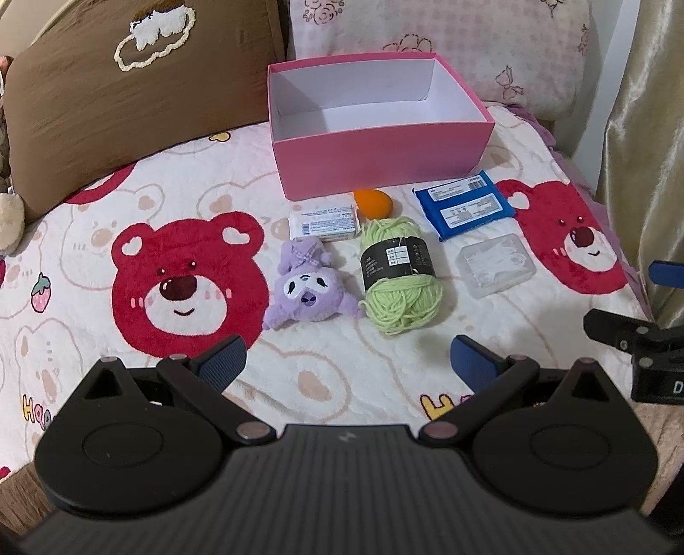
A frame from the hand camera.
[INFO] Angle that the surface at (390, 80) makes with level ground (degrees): 90
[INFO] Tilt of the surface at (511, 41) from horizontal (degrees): 81
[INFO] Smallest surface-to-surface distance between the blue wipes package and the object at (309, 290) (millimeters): 137
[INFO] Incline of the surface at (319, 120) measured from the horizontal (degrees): 2
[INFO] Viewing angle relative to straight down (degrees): 25
